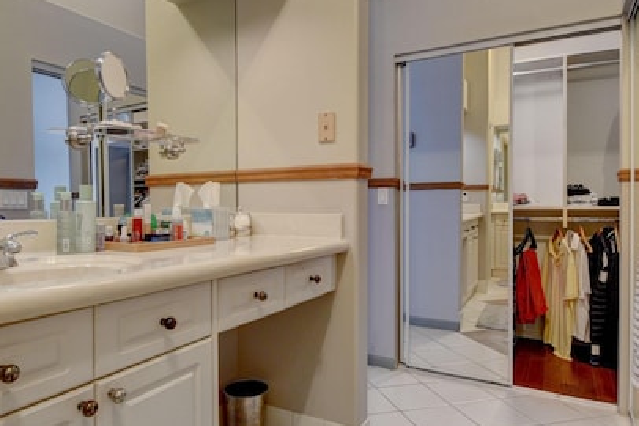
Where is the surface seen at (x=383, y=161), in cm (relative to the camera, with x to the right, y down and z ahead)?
(39, -32, 265)

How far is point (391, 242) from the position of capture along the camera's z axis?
2.66 meters

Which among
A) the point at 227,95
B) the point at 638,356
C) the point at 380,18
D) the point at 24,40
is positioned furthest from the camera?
the point at 380,18

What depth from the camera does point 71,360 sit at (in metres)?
0.82

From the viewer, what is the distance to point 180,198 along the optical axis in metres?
1.88

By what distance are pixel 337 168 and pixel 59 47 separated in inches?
42.2

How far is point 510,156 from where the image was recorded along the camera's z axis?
255cm

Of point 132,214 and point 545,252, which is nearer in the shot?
point 132,214

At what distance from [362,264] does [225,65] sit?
111cm

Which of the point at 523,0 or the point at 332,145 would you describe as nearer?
the point at 332,145

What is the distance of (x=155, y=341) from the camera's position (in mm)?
993

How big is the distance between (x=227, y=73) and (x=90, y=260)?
1109 millimetres

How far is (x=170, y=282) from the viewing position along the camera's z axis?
97cm

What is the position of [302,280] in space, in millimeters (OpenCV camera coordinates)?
(-59, 237, 1553)

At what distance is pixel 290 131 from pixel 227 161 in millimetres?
354

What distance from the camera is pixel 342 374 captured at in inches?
70.8

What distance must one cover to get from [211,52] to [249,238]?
883 mm

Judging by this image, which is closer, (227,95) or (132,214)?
(132,214)

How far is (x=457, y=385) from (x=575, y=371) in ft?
2.41

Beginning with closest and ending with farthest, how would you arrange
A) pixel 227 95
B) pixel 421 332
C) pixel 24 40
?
pixel 24 40 < pixel 227 95 < pixel 421 332

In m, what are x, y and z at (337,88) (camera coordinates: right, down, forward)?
(0.07, -0.50, 1.75)

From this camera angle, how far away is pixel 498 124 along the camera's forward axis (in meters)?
3.35

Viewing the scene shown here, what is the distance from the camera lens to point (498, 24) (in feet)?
7.55
